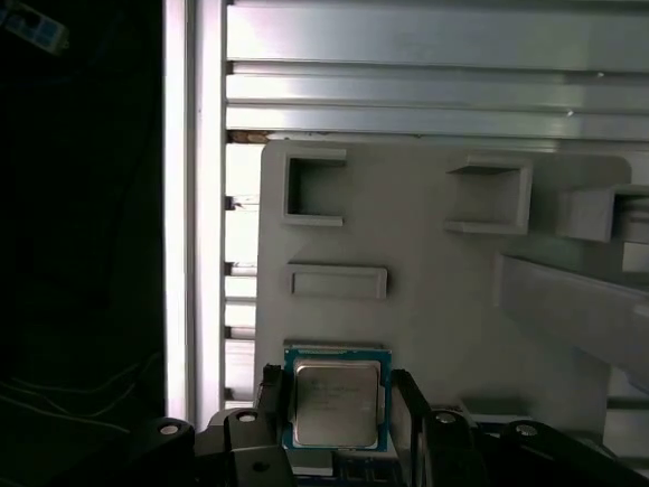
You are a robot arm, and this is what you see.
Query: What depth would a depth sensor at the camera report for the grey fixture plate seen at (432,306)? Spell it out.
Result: twenty-seven centimetres
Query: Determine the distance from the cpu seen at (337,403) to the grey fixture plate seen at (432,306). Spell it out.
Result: thirteen centimetres
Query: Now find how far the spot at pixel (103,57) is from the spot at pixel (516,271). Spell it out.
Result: one hundred fourteen centimetres
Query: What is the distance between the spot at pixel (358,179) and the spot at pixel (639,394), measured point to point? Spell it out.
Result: twenty-two centimetres
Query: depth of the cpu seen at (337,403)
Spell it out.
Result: fifteen centimetres
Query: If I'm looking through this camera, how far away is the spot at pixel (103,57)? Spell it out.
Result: one hundred six centimetres
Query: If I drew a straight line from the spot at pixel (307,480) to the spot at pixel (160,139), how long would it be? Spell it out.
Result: one hundred centimetres
